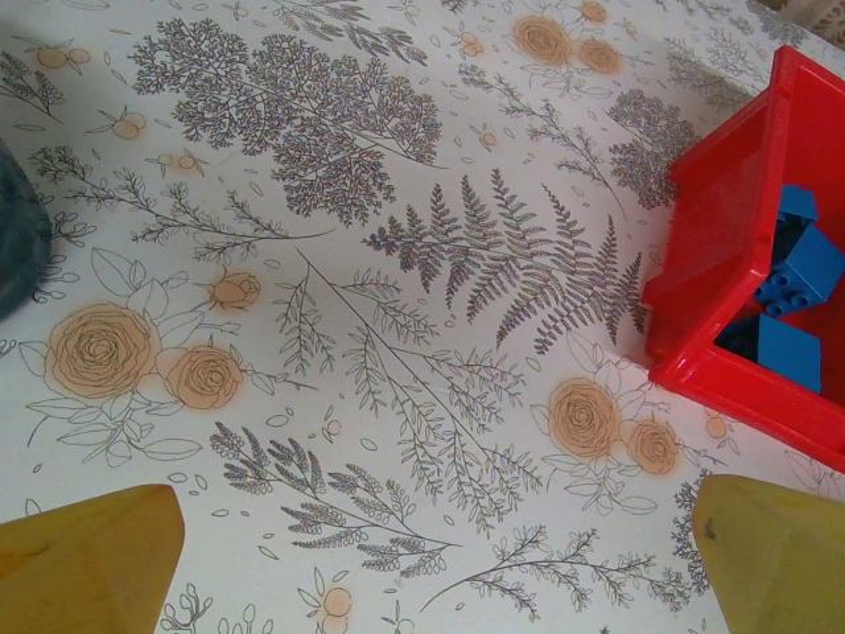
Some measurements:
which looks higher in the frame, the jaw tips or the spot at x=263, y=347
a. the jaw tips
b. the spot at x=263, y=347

b

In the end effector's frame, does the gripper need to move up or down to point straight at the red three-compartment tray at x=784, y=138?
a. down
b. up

b

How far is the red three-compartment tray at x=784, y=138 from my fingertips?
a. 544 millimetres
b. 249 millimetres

b

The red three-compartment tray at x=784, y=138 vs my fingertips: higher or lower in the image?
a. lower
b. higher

b

